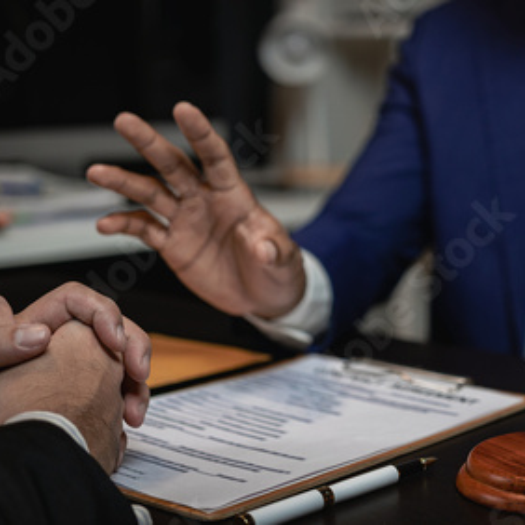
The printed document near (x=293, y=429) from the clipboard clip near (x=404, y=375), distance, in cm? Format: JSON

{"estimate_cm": 13.8}

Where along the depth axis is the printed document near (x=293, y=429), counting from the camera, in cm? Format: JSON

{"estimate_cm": 90.8}

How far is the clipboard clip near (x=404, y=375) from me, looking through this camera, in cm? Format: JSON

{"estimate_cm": 102.6}

